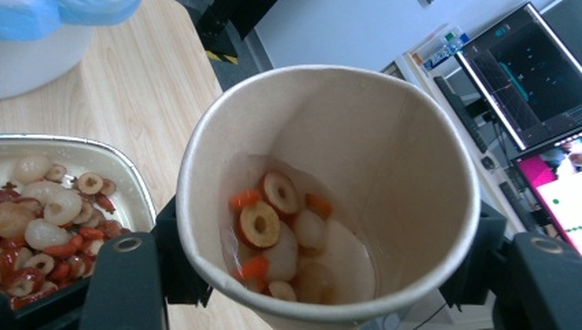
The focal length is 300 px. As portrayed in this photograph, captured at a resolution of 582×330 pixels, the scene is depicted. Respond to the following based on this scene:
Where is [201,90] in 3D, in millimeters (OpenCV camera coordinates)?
(-157, -132, 525)

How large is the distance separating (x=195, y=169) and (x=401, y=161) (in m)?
0.07

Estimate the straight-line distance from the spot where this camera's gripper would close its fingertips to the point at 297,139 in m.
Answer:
0.02

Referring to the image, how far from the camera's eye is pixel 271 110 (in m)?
0.10

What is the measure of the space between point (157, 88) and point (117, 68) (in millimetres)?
59

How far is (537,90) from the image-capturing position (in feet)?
4.51

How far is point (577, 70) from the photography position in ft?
4.24

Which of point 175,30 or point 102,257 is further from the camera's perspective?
point 175,30

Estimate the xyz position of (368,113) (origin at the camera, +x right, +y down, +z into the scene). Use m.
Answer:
(0.027, -0.017, 0.101)

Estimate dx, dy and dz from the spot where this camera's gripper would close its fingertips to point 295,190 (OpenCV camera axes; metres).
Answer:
(-0.006, 0.005, 0.021)

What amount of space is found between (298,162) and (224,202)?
0.143 feet

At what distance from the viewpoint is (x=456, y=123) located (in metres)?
1.35

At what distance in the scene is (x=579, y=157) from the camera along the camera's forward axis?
4.243 feet

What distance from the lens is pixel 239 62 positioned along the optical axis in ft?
5.72

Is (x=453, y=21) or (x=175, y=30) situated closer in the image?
(x=175, y=30)

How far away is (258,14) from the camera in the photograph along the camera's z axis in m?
1.51

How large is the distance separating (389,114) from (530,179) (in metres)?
1.71

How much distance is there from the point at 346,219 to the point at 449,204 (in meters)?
0.07

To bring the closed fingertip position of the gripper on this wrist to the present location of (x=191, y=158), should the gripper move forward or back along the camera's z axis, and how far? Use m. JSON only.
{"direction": "back", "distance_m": 0.038}

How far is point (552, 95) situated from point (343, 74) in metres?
1.74

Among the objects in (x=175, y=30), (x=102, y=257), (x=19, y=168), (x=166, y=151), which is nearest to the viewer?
(x=102, y=257)

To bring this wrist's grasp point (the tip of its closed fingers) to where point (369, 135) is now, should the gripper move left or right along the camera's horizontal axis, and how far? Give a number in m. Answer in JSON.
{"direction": "right", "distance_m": 0.020}

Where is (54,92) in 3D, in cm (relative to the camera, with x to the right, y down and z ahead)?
(-28.1, -8.6, 35.3)

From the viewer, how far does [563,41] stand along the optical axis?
1.32 metres

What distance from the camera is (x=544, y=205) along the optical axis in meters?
1.38

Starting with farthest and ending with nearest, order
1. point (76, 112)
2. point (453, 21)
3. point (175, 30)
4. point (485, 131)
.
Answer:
point (485, 131) → point (453, 21) → point (175, 30) → point (76, 112)

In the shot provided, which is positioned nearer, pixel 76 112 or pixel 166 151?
pixel 76 112
